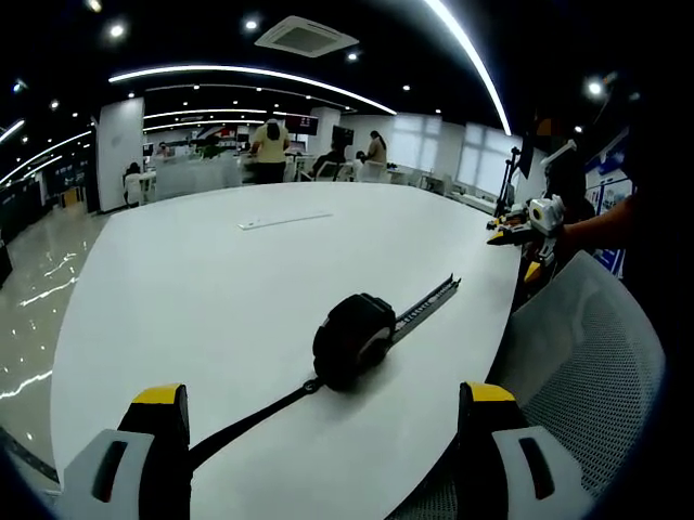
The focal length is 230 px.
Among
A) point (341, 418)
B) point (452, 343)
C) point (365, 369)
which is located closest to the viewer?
point (341, 418)

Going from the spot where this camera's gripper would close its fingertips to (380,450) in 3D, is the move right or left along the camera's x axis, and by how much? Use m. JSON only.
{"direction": "right", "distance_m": 0.035}

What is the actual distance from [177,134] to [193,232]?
716.1 centimetres

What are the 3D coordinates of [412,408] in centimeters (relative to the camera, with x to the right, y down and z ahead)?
(7.8, 13.7, 19.7)

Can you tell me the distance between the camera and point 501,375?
243mm

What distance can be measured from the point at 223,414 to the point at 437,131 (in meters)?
6.724

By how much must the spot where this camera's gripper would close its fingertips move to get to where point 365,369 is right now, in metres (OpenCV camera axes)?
(0.028, 0.042, 0.111)

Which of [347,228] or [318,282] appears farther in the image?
[347,228]

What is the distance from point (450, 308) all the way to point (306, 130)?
4391 millimetres

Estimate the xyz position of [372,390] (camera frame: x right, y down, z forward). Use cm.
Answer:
(3.8, 12.0, 21.5)

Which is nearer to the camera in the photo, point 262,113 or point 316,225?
point 316,225

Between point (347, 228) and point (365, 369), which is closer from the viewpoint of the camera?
point (365, 369)

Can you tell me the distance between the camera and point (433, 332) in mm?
302

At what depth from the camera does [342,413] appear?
0.623 ft

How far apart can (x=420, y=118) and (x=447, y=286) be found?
6.643 m

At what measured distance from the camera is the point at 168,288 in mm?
305

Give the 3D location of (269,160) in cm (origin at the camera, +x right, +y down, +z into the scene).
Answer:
(-93.5, -159.3, 286.9)

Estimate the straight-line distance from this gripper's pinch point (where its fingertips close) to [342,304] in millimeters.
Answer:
92

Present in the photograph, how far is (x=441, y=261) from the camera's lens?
52.0cm

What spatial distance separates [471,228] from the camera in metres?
0.915

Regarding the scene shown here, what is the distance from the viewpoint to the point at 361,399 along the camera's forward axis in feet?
0.674

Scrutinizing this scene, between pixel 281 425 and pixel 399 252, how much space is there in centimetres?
45.0

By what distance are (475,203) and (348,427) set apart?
11.903 feet

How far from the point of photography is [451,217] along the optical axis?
1.032m

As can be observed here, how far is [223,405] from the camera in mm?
174

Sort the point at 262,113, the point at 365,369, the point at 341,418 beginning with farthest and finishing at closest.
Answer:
the point at 262,113
the point at 365,369
the point at 341,418

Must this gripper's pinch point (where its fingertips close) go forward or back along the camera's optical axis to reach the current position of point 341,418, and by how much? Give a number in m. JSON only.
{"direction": "forward", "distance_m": 0.069}
